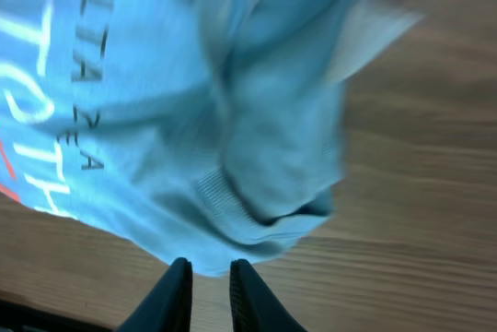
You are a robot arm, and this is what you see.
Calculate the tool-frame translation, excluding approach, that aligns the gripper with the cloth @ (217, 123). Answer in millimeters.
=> right 4 mm and up 23 mm
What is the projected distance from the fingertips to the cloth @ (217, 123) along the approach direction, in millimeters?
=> 91 mm
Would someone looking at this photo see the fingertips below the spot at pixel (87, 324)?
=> no
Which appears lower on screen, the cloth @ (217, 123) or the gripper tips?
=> the gripper tips
